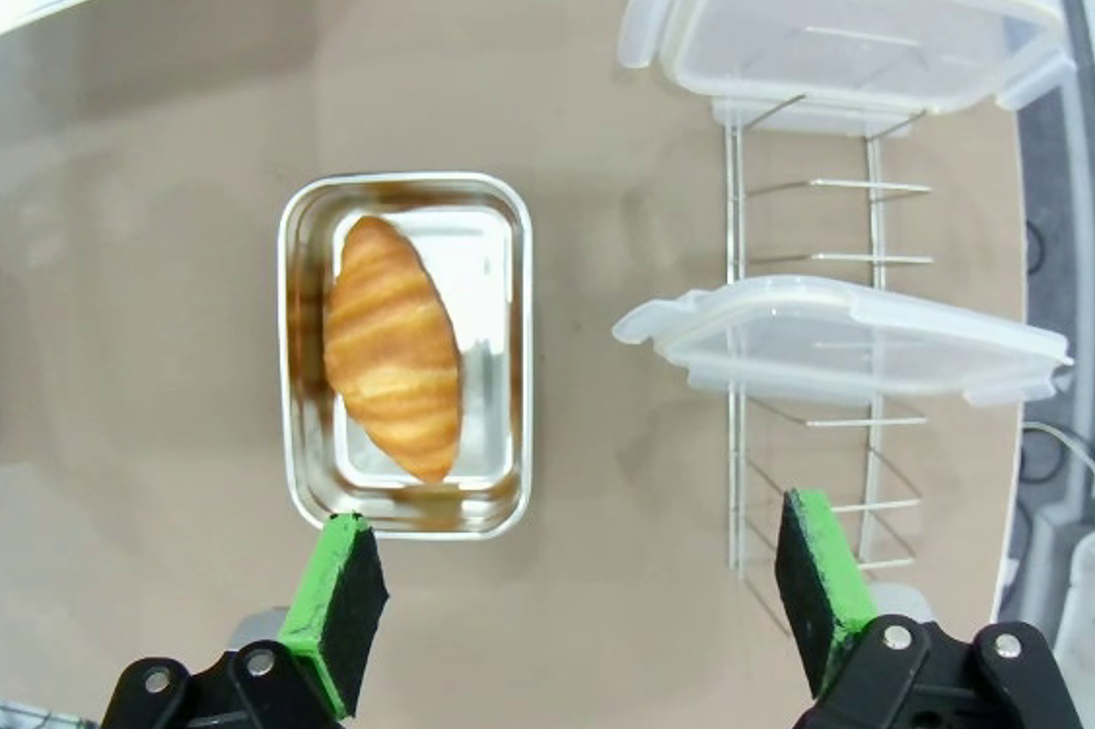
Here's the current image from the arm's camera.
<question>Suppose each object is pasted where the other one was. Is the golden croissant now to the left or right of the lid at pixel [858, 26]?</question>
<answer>Right.</answer>
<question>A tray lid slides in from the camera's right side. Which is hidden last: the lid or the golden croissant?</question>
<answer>The golden croissant.</answer>
